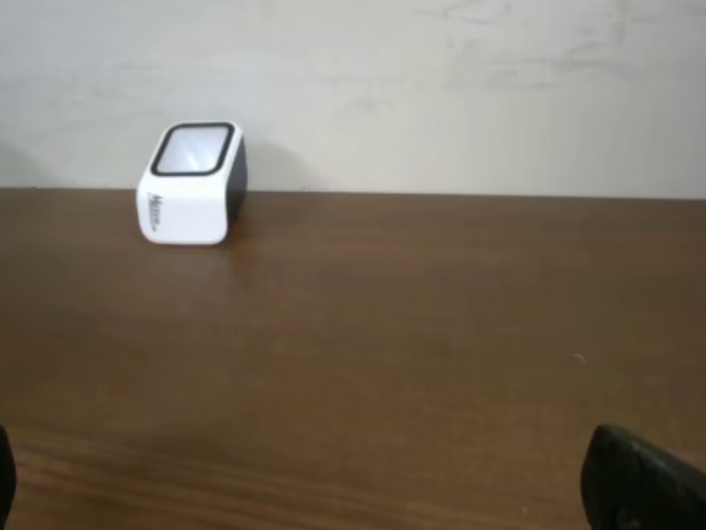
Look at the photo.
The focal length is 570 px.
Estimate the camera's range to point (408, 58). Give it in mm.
~561 millimetres

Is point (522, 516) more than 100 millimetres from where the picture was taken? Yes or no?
yes

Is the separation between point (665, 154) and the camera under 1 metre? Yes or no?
yes

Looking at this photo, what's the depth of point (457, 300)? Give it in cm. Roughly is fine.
~45 centimetres

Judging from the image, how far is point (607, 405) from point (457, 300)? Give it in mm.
~132 millimetres

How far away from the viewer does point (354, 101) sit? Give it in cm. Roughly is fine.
~59 centimetres

